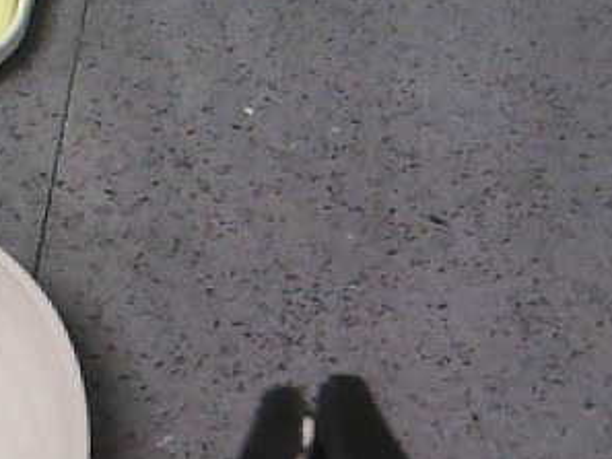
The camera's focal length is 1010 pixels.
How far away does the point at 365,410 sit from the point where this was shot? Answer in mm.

Approximately 105 mm.

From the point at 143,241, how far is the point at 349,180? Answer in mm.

Estimated: 70 mm.

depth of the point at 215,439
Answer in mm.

Roughly 273 mm from the viewpoint.

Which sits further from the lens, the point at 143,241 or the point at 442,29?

The point at 442,29, by depth.

